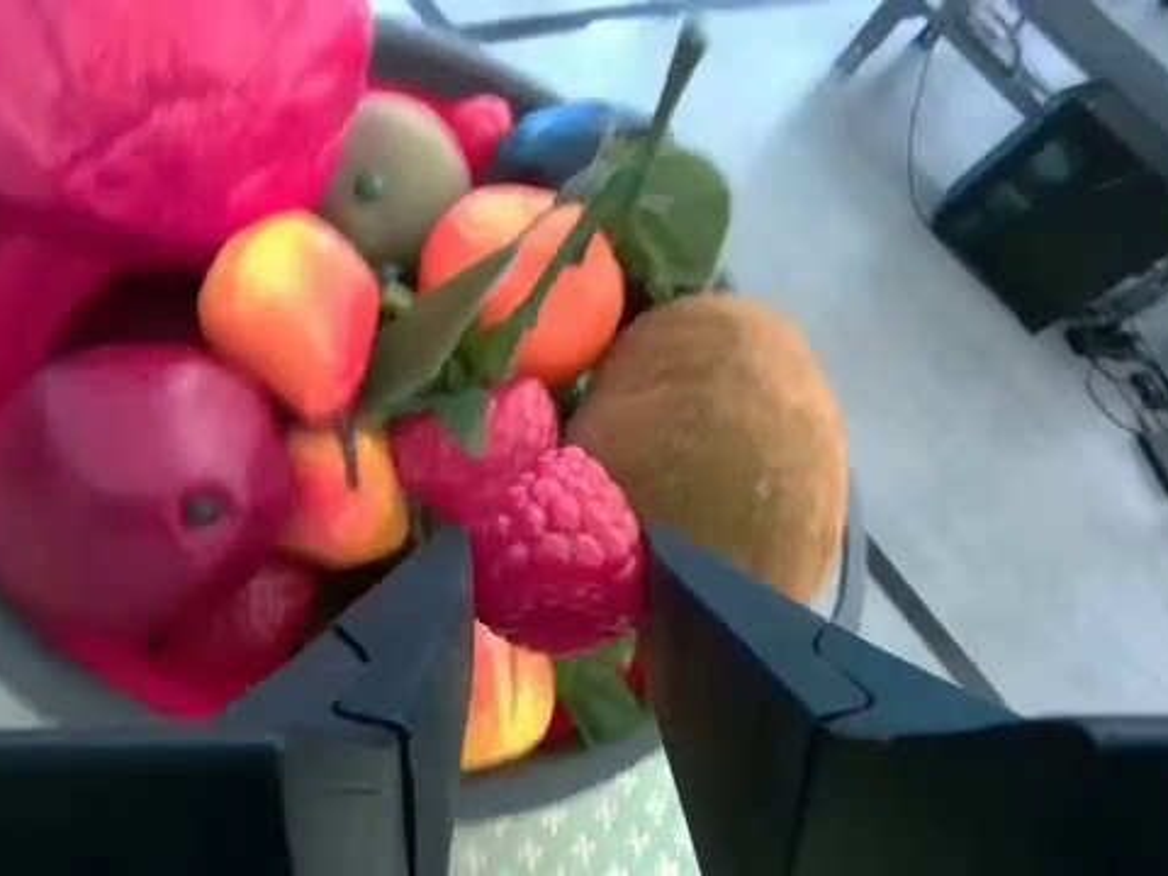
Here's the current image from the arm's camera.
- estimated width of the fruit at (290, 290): 3.0 cm
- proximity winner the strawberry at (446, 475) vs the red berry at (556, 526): the red berry
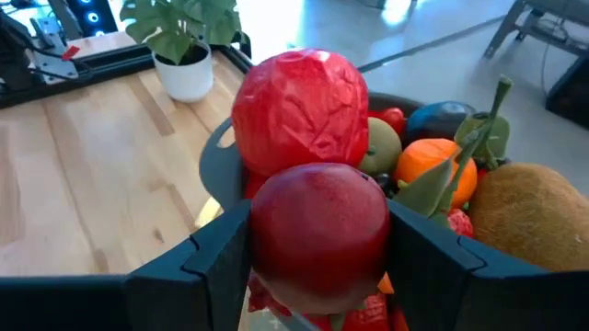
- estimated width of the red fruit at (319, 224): 3.9 cm
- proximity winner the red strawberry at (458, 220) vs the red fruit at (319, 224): the red fruit
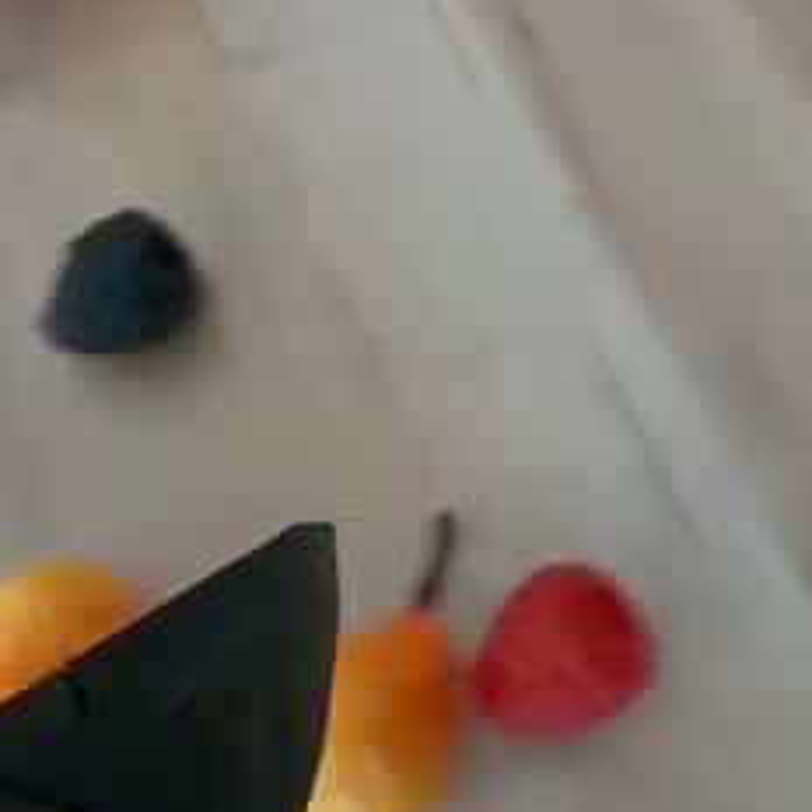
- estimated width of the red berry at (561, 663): 2.6 cm
